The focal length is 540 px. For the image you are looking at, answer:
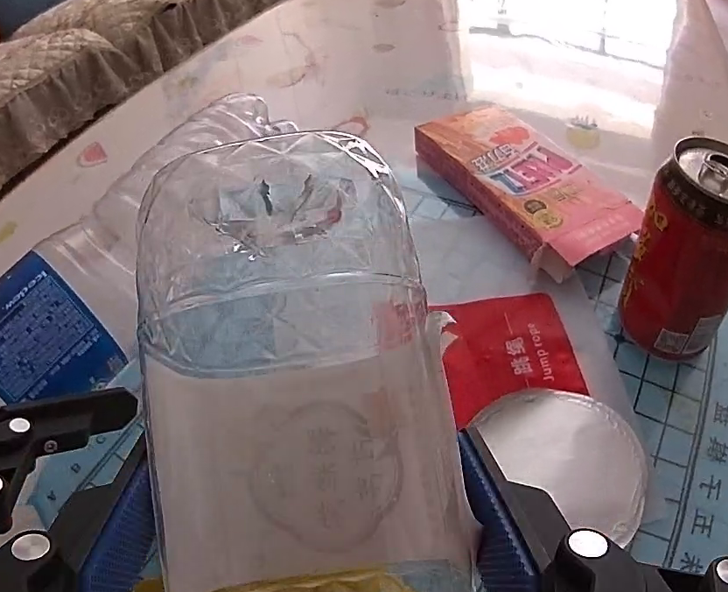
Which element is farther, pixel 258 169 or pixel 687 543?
pixel 687 543

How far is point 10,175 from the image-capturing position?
2.845 ft

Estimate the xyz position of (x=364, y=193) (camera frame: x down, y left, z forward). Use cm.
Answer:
(-2.1, 0.0, 11.1)

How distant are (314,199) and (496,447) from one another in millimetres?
172

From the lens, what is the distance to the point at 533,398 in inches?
9.84

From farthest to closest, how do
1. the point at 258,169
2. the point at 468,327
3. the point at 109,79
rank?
the point at 109,79 > the point at 468,327 > the point at 258,169

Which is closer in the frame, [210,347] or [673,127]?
[210,347]

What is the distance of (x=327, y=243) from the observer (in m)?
0.103

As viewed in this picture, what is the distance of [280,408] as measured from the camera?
8.9cm

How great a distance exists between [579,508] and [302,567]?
6.76 inches

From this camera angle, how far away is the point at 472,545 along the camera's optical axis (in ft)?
0.316

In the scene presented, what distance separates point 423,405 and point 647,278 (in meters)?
0.189

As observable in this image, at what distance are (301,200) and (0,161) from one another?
1028 millimetres

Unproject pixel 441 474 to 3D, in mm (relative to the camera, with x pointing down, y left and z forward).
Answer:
(33, -15, 95)

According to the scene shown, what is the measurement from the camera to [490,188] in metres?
0.334

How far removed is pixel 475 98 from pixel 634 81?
191 mm

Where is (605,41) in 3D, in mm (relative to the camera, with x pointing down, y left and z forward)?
(-304, -297, 551)

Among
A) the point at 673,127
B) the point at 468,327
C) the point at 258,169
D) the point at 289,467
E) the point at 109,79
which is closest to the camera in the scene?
the point at 289,467

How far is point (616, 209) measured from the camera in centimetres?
31.0

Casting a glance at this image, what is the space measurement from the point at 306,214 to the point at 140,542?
7.5cm

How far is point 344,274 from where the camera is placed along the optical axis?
0.333 ft

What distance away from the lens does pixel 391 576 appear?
0.083m

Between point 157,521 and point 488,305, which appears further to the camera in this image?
point 488,305
